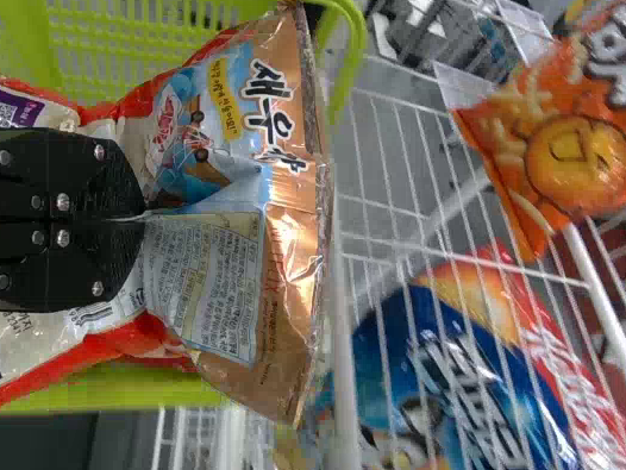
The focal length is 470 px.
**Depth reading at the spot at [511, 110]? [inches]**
15.5 inches.

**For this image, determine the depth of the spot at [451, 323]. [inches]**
14.4 inches.

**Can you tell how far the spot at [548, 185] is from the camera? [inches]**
14.8 inches.

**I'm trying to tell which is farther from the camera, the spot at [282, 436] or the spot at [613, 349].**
The spot at [282, 436].

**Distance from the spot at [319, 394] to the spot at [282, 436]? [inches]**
2.4 inches.

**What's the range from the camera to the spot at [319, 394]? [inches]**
18.0 inches.

